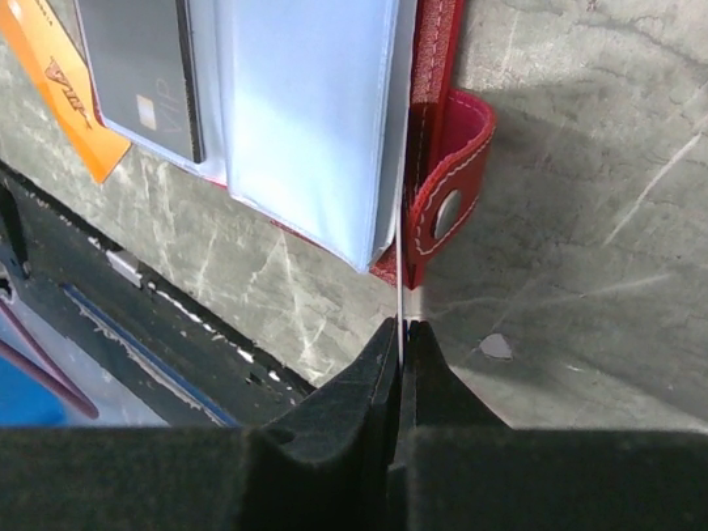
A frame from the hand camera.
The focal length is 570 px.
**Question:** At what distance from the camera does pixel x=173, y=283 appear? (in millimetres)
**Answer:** 283 mm or so.

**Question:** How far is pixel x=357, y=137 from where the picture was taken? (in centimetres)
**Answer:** 14.6 cm from the camera.

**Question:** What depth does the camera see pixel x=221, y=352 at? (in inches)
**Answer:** Around 11.0 in.

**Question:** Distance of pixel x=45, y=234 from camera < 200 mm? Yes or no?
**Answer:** no

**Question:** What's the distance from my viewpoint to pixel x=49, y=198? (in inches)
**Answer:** 13.7 in, roughly.

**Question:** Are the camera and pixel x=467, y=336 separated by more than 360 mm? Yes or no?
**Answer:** no

